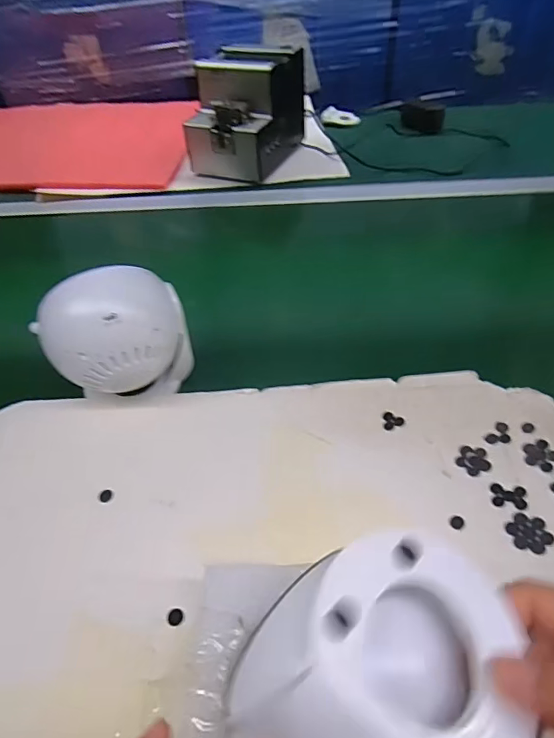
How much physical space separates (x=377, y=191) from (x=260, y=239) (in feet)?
1.43

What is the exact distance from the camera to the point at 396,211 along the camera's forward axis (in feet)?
4.04

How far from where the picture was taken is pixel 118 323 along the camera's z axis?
0.36 meters

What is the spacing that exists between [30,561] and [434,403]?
0.33m

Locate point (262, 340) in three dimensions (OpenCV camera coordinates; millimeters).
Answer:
(-38, -74, 1232)

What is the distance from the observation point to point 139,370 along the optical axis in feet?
1.26

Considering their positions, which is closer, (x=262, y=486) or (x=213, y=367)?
(x=262, y=486)

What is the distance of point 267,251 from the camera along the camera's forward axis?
1166mm

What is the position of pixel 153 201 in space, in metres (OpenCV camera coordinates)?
(-0.190, -0.258, 0.744)

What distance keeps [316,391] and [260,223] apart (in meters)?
0.81

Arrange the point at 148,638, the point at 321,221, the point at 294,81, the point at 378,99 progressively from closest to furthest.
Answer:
the point at 148,638, the point at 294,81, the point at 378,99, the point at 321,221

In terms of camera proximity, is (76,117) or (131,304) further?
(76,117)

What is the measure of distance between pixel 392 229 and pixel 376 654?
1203mm

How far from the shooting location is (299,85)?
0.77 m

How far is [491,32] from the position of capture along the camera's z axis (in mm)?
980

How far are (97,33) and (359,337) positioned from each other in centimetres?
89.0

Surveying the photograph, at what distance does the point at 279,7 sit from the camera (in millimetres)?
928

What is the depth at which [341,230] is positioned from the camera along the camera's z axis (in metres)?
1.21

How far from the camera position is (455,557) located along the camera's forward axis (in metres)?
0.33

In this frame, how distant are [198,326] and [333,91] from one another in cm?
60.9

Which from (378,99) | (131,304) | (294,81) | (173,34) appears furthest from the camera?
(378,99)

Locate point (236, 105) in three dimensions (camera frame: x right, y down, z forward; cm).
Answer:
(-5.8, -38.2, 69.9)
